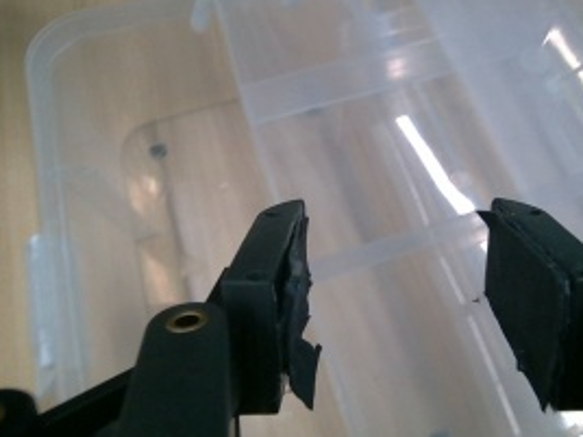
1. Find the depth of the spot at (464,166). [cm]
34.0cm
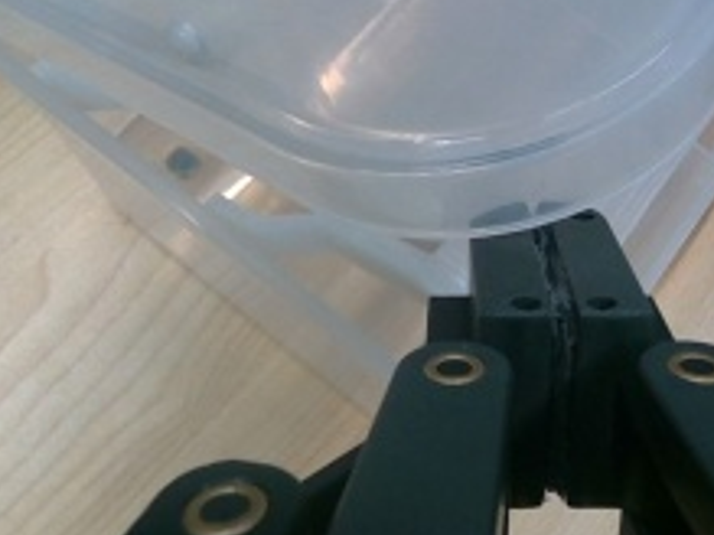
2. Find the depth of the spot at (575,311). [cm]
8.7cm
